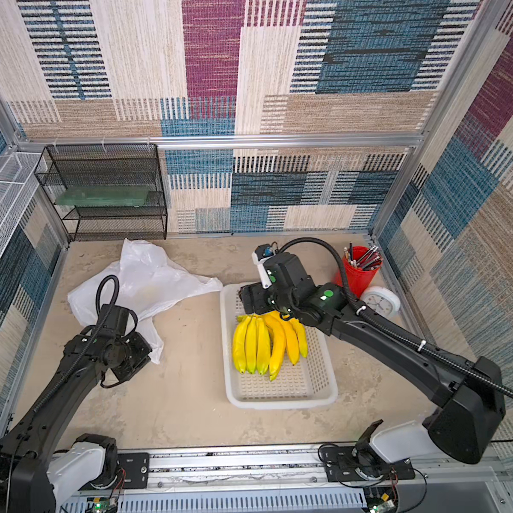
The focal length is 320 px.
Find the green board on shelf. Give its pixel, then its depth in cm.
(128, 196), 108.9 cm
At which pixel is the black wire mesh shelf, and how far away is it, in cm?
(102, 192), 107.7 cm
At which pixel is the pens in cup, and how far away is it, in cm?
(372, 259), 96.5 cm
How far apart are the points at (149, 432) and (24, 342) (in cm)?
49.2
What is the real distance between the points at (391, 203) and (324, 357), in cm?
66.0
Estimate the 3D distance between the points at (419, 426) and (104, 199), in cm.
90.0
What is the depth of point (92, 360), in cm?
55.8
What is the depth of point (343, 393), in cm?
86.2
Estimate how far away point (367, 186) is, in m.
1.125
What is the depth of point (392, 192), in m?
1.108
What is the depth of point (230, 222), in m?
1.241
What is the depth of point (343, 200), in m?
1.172
